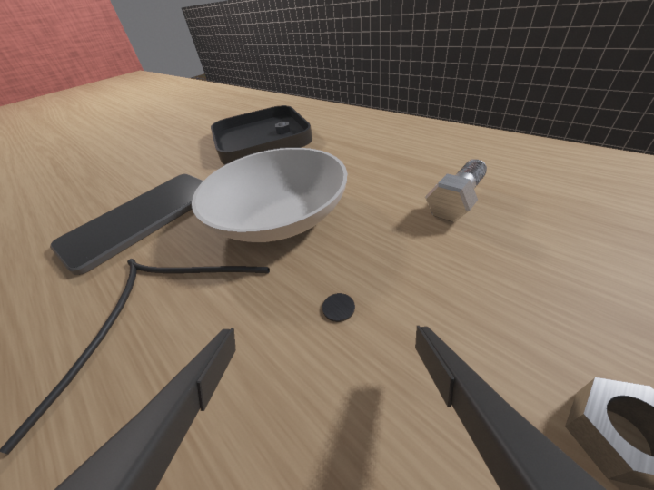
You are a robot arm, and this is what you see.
Operator: To get the tool pointing straight at the bowl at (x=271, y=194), which way do I go and by how much?
Options: right by 5 centimetres / up by 6 centimetres | left by 5 centimetres / down by 6 centimetres | left by 5 centimetres / up by 6 centimetres | right by 5 centimetres / down by 6 centimetres
Robot: left by 5 centimetres / up by 6 centimetres
Operator: How far does the camera sit from the nut at (x=604, y=437)?
Options: 11 centimetres | 19 centimetres
Robot: 11 centimetres
Operator: In the wrist view, how should the gripper be shifted to sit in line with the phone?
Options: right by 19 centimetres / down by 3 centimetres | left by 19 centimetres / down by 3 centimetres | right by 19 centimetres / up by 3 centimetres | left by 19 centimetres / up by 3 centimetres
Robot: left by 19 centimetres / up by 3 centimetres
Operator: Lining up with the tray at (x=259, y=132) — what's the left/right and up/down move for the gripper?
Options: left by 10 centimetres / down by 14 centimetres | right by 10 centimetres / down by 14 centimetres | right by 10 centimetres / up by 14 centimetres | left by 10 centimetres / up by 14 centimetres
Robot: left by 10 centimetres / up by 14 centimetres
Operator: What lateral offset separates the nut at (x=604, y=437) from the gripper's fingertips?
Options: left by 10 centimetres | right by 10 centimetres
Robot: right by 10 centimetres
